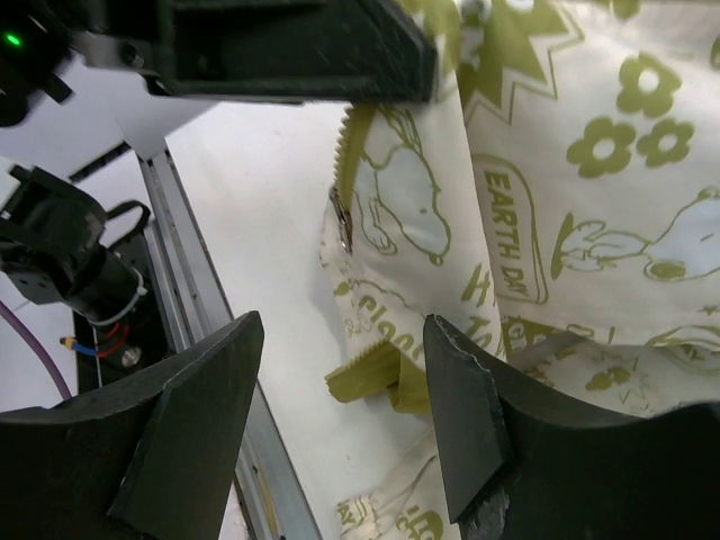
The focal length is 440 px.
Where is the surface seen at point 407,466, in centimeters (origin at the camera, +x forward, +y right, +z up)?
(27.5, 2.9, -11.9)

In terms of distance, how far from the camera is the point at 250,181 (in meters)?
0.509

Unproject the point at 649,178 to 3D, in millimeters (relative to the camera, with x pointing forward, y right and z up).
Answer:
(134, 89, 30)

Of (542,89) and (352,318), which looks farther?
(352,318)

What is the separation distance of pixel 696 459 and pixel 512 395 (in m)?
0.046

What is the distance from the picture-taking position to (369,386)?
0.275 m

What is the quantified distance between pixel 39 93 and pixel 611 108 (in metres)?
0.250

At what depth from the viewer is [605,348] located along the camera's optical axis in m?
0.262

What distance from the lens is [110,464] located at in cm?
5.9

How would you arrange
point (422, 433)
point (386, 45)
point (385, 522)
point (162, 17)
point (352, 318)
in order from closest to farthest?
point (386, 45)
point (162, 17)
point (385, 522)
point (422, 433)
point (352, 318)

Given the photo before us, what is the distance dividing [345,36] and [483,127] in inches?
1.82

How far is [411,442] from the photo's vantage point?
28.4cm

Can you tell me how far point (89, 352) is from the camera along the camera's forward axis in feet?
1.330

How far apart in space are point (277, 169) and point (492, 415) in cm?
46.7

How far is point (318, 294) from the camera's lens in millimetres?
379

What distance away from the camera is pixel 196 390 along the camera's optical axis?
91mm

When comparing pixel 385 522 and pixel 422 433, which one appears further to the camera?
pixel 422 433

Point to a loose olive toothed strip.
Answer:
(362, 370)
